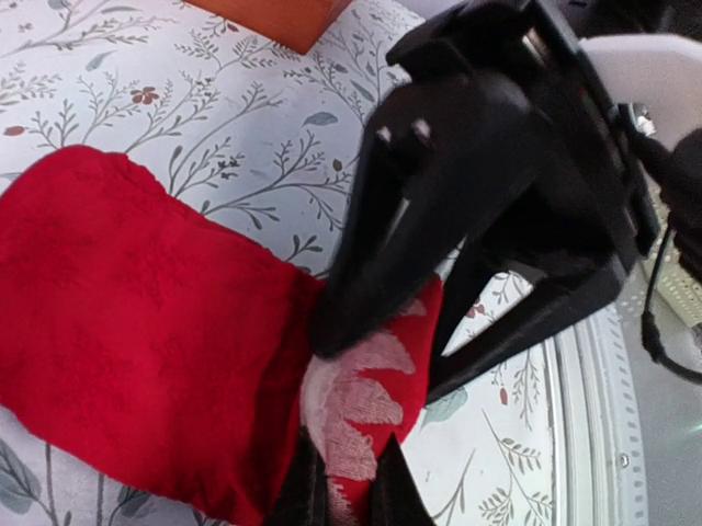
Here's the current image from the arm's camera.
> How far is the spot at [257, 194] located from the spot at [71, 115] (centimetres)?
9.0 centimetres
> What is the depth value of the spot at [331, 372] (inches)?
3.4 inches
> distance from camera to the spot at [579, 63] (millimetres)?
69 millimetres
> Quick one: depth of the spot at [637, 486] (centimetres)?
16.9 centimetres
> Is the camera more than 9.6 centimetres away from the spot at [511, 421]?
yes
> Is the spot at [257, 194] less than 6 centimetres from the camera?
no
